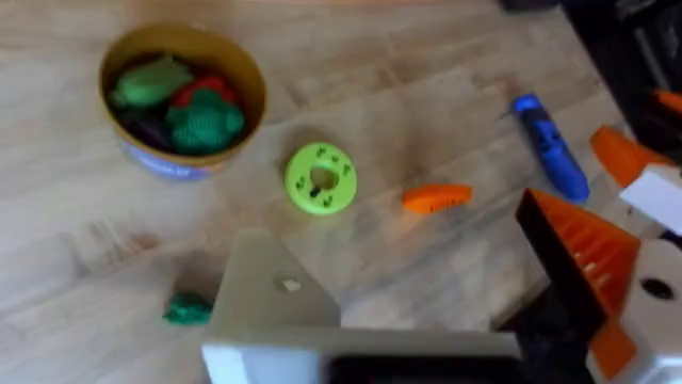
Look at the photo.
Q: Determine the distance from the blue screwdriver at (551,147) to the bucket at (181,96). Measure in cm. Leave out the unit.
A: 61.4
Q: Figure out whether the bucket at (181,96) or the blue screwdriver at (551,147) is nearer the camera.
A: bucket
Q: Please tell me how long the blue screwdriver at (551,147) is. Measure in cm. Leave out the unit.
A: 21.9
